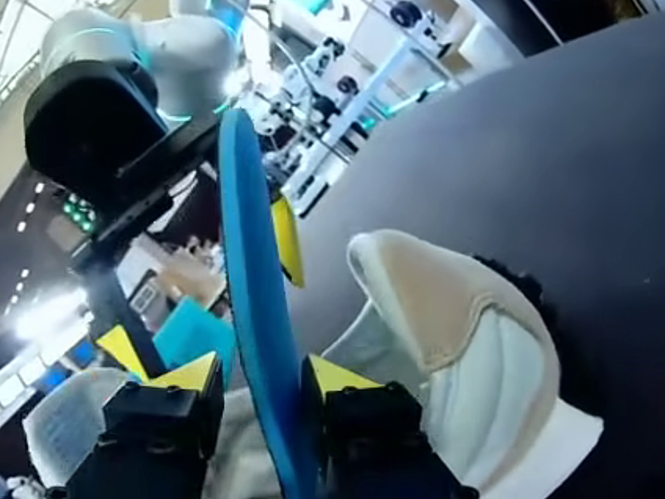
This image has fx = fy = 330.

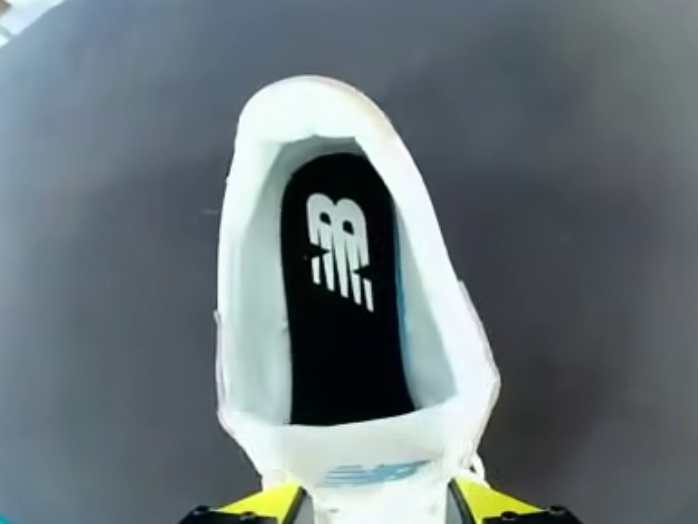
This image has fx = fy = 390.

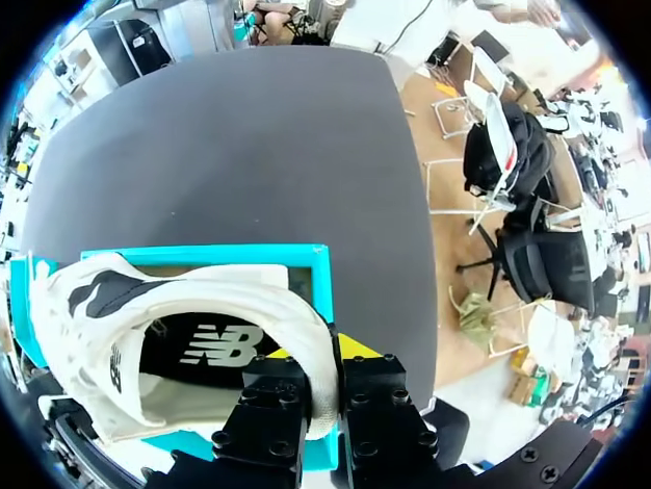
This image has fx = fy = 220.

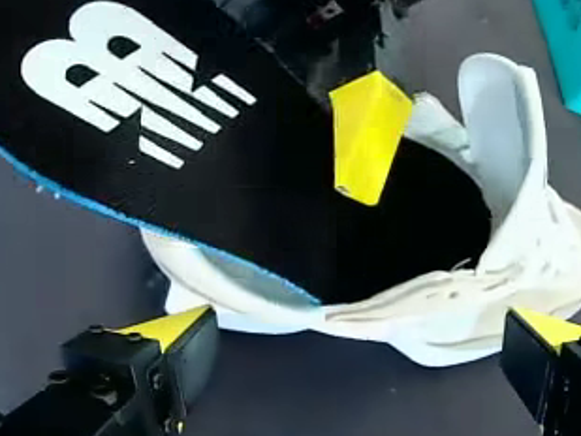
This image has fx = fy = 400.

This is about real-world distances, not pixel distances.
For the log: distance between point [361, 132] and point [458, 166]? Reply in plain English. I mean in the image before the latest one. Going straight from point [361, 132] to point [458, 166] covers 138.3 centimeters.
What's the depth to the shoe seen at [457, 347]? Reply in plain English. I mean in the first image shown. From the lens, the shoe seen at [457, 347] is about 7.8 centimeters away.
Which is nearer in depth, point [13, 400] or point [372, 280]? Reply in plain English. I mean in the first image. Depth-wise, of point [13, 400] and point [372, 280], the nearer is point [372, 280].
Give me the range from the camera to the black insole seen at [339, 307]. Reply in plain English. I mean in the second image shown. Seen from the camera, the black insole seen at [339, 307] lies at a depth of 18.3 centimeters.
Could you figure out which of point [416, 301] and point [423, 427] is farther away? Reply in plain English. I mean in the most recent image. When point [416, 301] and point [423, 427] are compared by camera distance, the farther is point [423, 427].
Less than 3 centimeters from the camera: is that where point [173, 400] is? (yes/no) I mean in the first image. No
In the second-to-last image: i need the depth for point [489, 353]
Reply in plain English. From where the picture was taken, point [489, 353] is about 116.3 centimeters away.
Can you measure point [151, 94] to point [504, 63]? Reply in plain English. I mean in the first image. Between point [151, 94] and point [504, 63], the distance is 197.0 centimeters.
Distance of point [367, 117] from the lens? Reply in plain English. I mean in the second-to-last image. The range from the camera to point [367, 117] is 43.0 centimeters.
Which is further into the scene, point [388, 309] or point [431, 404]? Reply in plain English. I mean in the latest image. From the camera's viewpoint, the farther of point [388, 309] and point [431, 404] is point [431, 404].
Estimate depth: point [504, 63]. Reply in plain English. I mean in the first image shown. The distance between the lens and point [504, 63] is 150.5 centimeters.
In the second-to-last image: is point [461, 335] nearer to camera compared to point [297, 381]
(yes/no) No
